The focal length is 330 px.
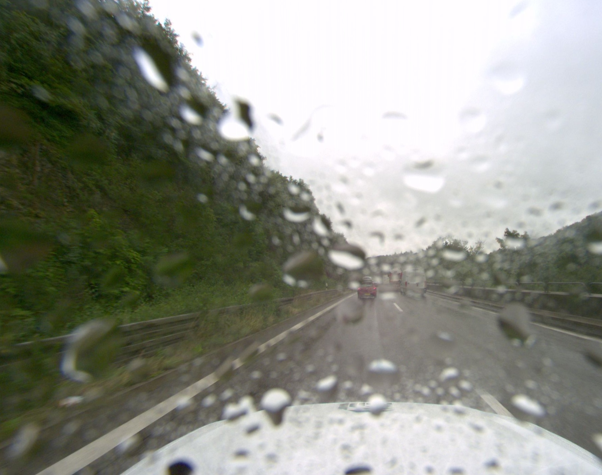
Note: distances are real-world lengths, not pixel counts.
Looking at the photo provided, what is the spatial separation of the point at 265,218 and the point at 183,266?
24.0 metres

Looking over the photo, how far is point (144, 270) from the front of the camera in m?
13.3

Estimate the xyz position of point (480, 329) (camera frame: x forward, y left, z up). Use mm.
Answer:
(8499, -5208, -2607)

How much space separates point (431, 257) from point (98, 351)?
6271 cm

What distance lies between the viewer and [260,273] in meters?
22.4

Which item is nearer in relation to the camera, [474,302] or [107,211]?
[107,211]

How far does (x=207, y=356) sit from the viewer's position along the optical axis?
6618mm

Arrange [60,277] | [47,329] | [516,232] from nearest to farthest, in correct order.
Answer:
1. [47,329]
2. [60,277]
3. [516,232]

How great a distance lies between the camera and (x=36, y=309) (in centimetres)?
834

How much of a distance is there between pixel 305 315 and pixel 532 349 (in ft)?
35.0

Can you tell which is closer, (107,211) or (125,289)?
(125,289)

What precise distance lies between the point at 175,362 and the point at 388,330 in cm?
585

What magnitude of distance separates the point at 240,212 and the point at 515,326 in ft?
76.5

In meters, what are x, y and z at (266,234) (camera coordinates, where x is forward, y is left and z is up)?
(32.01, 2.92, 0.15)

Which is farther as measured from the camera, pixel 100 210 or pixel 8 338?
pixel 100 210

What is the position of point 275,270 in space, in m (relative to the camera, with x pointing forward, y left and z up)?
(25.30, 1.76, -2.52)

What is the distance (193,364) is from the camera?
6098 millimetres

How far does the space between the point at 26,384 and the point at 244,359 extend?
10.8 feet

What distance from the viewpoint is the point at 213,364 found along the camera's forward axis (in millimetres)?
6555

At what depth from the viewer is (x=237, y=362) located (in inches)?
253

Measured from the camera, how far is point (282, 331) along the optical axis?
10.4 meters

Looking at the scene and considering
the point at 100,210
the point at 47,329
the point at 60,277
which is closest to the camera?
the point at 47,329

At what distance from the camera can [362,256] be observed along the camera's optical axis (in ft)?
257
